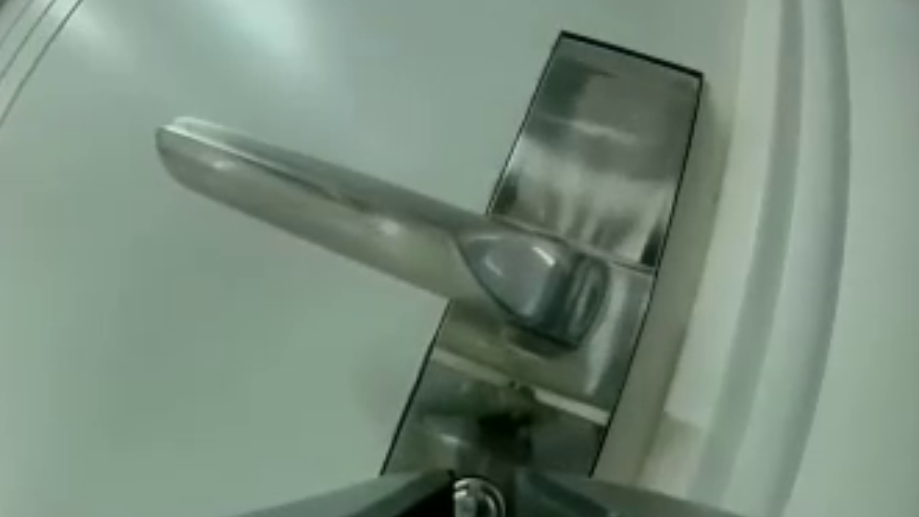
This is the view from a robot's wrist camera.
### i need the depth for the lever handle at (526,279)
9.4 cm

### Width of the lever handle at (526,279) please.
2.1 cm

